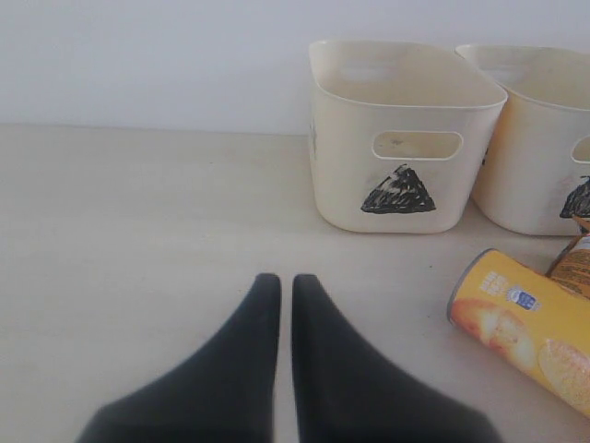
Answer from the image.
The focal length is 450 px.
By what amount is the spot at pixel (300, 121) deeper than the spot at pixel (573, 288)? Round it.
31 centimeters
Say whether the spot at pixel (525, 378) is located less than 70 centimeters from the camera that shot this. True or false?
true
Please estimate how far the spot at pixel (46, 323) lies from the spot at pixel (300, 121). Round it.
42 centimeters
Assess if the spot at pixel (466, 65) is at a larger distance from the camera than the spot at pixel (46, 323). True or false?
true
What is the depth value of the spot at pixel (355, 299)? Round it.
37 centimeters
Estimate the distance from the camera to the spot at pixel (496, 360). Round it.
33 centimeters
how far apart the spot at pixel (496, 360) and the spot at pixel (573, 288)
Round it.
8 centimeters
